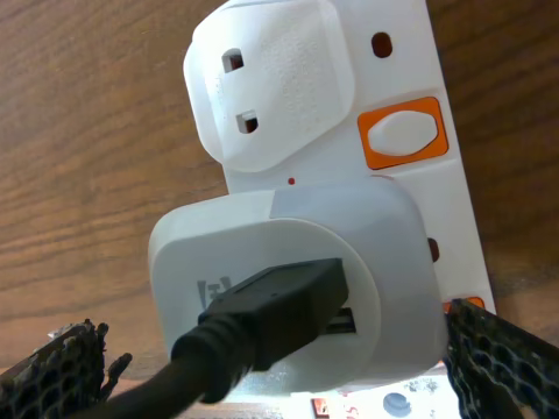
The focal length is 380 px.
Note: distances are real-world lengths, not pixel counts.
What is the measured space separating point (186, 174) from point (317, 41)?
0.255 ft

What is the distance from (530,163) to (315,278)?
92 millimetres

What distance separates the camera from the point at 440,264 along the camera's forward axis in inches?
4.14

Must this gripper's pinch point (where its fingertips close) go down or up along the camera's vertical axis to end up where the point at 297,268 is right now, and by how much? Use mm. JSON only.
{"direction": "up", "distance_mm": 23}

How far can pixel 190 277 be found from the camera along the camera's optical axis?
89mm

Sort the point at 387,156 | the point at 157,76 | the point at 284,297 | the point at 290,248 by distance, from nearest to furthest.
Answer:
the point at 284,297, the point at 290,248, the point at 387,156, the point at 157,76

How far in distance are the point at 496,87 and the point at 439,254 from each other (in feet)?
0.182

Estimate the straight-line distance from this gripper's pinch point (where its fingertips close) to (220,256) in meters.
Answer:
0.027

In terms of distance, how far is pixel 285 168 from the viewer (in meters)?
0.110

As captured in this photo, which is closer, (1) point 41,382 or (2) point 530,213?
(1) point 41,382

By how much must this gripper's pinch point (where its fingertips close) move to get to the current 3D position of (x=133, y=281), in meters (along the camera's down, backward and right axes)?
(-0.002, -0.074, -0.061)

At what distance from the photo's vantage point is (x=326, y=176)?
0.107 m

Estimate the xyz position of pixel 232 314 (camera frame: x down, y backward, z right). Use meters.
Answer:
(0.014, -0.049, -0.006)

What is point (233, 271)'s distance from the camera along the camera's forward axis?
8.4 cm

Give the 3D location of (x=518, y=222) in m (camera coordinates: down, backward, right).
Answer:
(0.004, -0.120, 0.073)

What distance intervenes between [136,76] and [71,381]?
123 mm

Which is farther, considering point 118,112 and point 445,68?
point 118,112

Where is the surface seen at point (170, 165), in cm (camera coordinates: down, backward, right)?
(-1.8, -15.7, -4.6)

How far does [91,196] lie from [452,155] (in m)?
0.151

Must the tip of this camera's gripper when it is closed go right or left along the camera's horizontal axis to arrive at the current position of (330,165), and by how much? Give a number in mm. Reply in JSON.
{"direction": "right", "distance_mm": 20}

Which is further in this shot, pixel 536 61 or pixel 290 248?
pixel 536 61

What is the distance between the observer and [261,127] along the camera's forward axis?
0.109 meters

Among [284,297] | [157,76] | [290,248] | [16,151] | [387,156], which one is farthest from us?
[16,151]

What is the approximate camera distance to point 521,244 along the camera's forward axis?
121 mm

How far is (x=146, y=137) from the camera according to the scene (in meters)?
0.159

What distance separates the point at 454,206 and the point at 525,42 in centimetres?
5.6

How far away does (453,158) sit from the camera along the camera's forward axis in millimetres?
104
